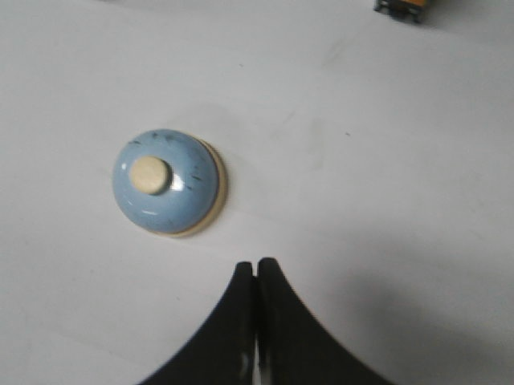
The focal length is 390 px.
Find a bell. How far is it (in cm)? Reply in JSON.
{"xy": [166, 183], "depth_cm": 21.1}
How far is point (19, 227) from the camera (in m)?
0.259
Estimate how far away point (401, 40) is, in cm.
24.6
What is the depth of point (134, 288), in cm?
24.4
